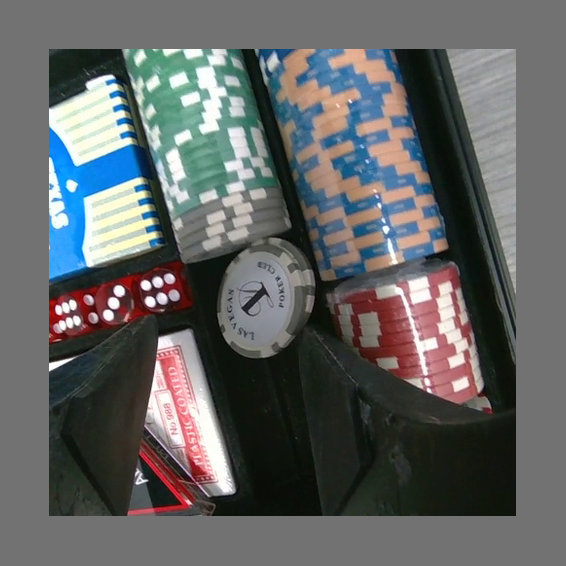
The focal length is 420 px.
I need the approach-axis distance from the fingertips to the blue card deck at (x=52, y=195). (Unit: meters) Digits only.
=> 0.050
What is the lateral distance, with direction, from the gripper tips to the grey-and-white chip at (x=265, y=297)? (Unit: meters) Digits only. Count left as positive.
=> -0.013
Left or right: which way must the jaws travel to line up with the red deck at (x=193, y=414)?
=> left
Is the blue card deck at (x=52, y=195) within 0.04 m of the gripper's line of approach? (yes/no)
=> No
